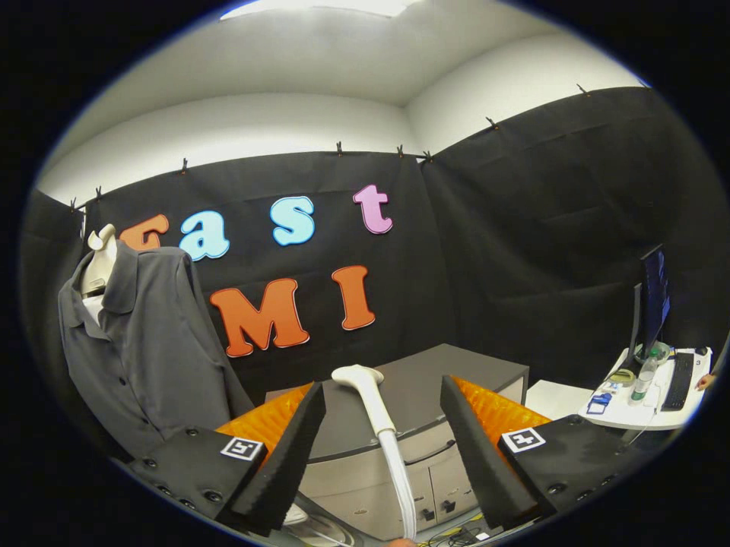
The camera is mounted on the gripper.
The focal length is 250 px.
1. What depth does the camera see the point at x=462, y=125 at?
~1.51 meters.
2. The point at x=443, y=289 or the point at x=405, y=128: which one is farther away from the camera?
The point at x=405, y=128.
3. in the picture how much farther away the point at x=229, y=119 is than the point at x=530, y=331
~0.41 meters.
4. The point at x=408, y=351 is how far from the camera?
~1.22 meters.
